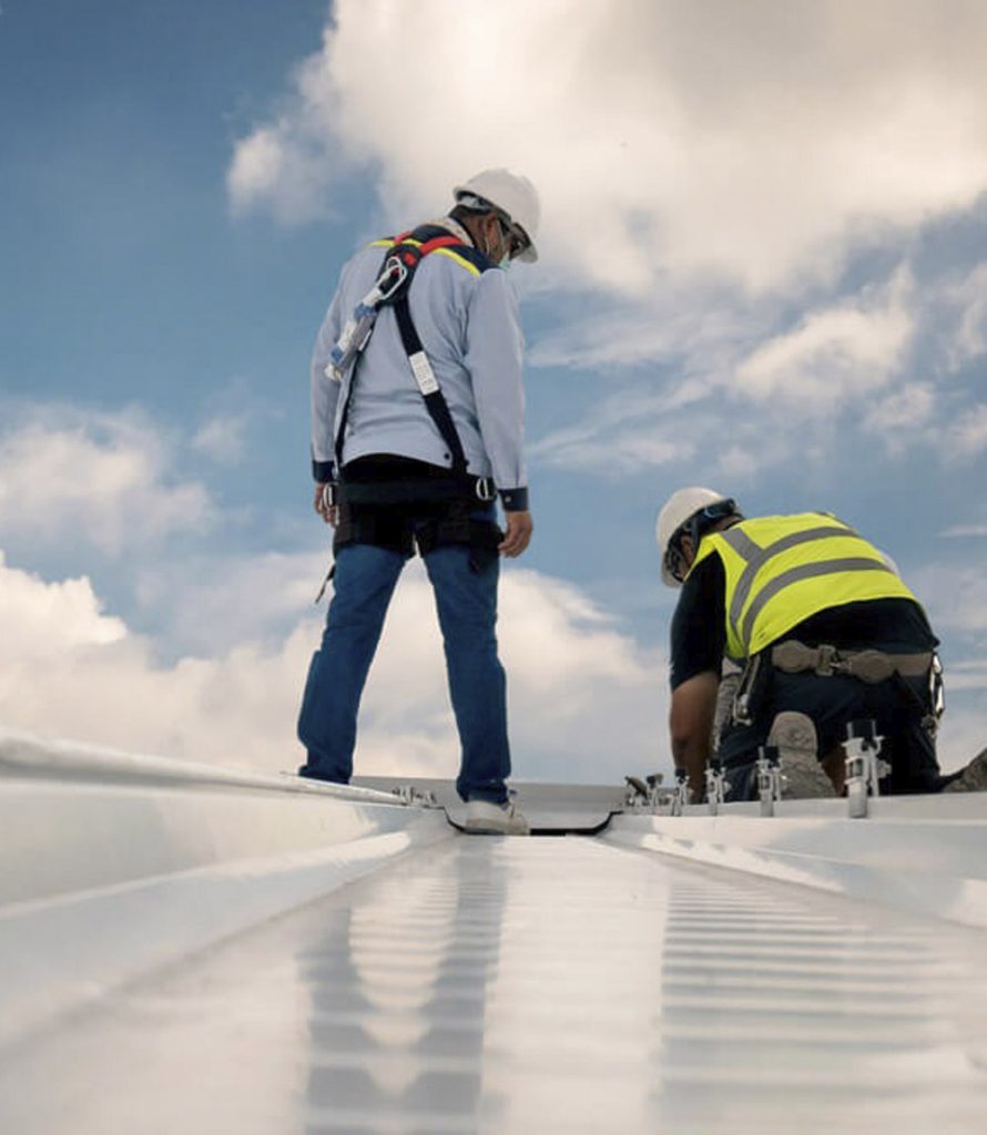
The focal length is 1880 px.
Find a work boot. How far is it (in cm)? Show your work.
Pixel: (799, 757)
Edge pixels: (785, 712), (811, 799)
Span in pixels = √((811 - 785)² + (799 - 712)²) = 91 px
Physical span ≈ 19.4 cm
Depth = focal length × physical span / span in pixels = 1880 × 19.4 / 91 = 400.8 cm
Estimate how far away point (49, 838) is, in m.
2.10
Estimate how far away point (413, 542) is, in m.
4.19
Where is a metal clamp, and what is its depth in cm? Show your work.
Pixel: (862, 766)
Edge pixels: (860, 818), (864, 719)
Span in pixels = √((864 - 860)² + (818 - 719)²) = 99 px
Physical span ≈ 16.8 cm
Depth = focal length × physical span / span in pixels = 1880 × 16.8 / 99 = 319.0 cm
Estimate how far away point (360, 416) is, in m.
4.18
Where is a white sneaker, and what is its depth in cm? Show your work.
Pixel: (496, 818)
Edge pixels: (466, 815), (527, 822)
Span in pixels = √((527 - 466)² + (822 - 815)²) = 61 px
Physical span ≈ 14.3 cm
Depth = focal length × physical span / span in pixels = 1880 × 14.3 / 61 = 440.7 cm
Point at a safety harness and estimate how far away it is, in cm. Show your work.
Pixel: (417, 359)
Edge pixels: (398, 236), (415, 498)
Span in pixels = √((415 - 398)² + (498 - 236)²) = 263 px
Physical span ≈ 58.7 cm
Depth = focal length × physical span / span in pixels = 1880 × 58.7 / 263 = 419.6 cm
